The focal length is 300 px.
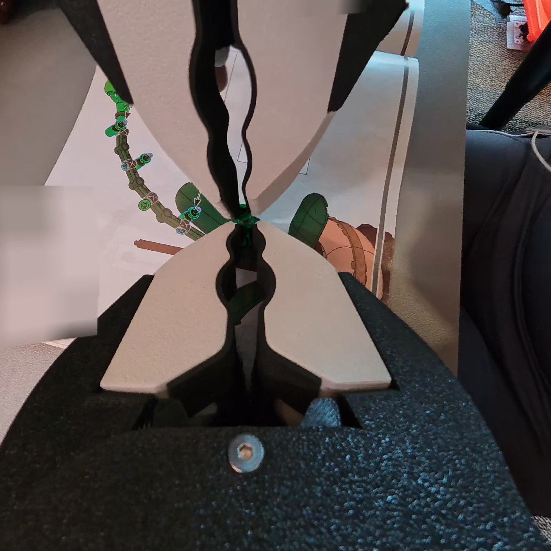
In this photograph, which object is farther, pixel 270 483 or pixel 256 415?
pixel 256 415

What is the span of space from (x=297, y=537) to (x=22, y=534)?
0.038 metres

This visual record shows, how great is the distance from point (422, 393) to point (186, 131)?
0.094 m

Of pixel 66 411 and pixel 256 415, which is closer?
pixel 66 411

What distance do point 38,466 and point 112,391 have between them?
1.6cm

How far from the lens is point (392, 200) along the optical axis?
155 mm

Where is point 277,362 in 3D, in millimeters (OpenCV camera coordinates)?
(0, 20, 72)

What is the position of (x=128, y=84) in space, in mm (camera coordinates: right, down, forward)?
(-44, -57, 79)

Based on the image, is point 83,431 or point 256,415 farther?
point 256,415

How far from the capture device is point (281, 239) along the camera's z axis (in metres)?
0.111

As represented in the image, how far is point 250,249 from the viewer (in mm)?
143

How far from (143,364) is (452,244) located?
0.484 ft

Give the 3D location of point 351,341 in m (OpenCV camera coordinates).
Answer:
(0.018, 0.016, 0.077)

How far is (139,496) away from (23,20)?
0.256 m

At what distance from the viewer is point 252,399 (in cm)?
13.3

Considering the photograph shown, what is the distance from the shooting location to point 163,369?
67 millimetres

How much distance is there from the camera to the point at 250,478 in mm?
50

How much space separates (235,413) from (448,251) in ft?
0.406

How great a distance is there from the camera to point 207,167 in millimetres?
98

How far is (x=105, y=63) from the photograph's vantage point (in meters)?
0.075

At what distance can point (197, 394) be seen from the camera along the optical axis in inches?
2.81
